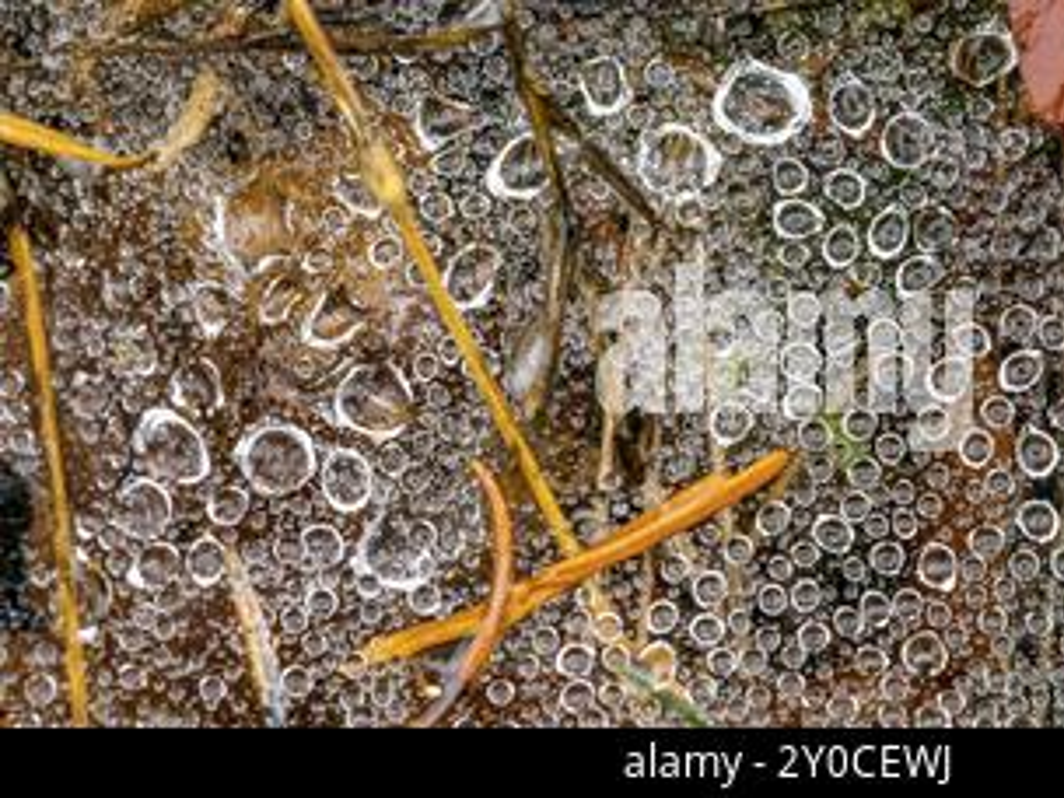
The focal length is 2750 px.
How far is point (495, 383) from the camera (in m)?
0.201
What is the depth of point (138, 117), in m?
0.201
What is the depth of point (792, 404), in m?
0.201
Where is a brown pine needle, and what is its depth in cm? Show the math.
Pixel: (593, 561)
Opposite edges: (365, 663), (789, 460)
Span in the image = √((789 − 365)² + (663 − 460)²) = 470 px
Actual span ≈ 3.4 cm
Distance from the camera = focal length × actual span / span in the image = 2750 × 3.4 / 470 = 19.9 cm
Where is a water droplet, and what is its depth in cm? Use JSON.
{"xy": [761, 103], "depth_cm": 20.1}
